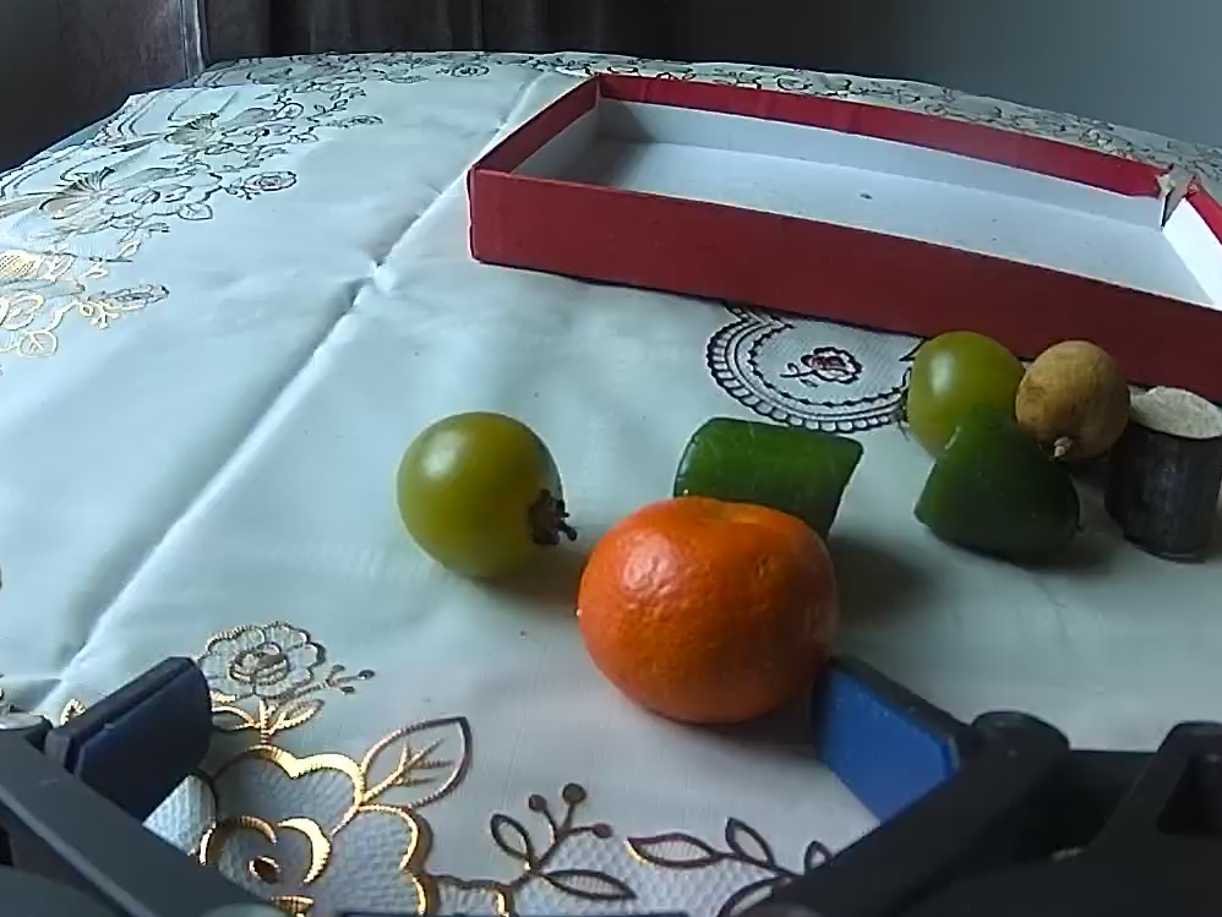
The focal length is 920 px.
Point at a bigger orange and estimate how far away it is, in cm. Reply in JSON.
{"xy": [705, 601], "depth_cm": 13.7}
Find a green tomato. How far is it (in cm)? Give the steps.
Pixel: (480, 502)
Opposite edges: (442, 419), (516, 568)
Size in the image = sqrt((516 - 442)**2 + (568 - 419)**2) = 166 px
Physical size ~ 3.3 cm
Distance = focal length * physical size / size in the image = 920 * 3.3 / 166 = 18.3 cm
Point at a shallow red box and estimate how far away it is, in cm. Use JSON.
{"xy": [794, 164], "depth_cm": 41.3}
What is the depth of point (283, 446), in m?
0.230
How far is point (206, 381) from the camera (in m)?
0.258
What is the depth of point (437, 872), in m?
0.128
